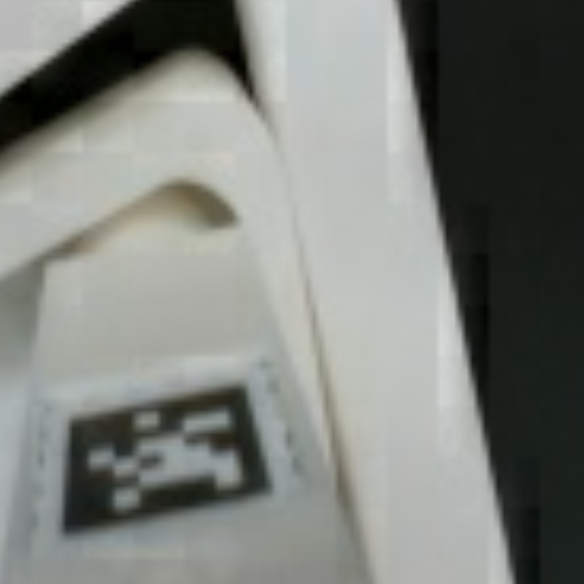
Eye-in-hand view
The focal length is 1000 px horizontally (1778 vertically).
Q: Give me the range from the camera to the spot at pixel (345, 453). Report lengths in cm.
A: 16.4 cm
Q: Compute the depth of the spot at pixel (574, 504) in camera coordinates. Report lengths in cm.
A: 20.1 cm
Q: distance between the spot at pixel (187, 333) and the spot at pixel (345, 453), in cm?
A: 4.9 cm
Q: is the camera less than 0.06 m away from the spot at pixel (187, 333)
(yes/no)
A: no
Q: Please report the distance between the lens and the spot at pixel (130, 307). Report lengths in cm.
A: 13.5 cm
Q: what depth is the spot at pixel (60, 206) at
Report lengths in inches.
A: 6.0 in
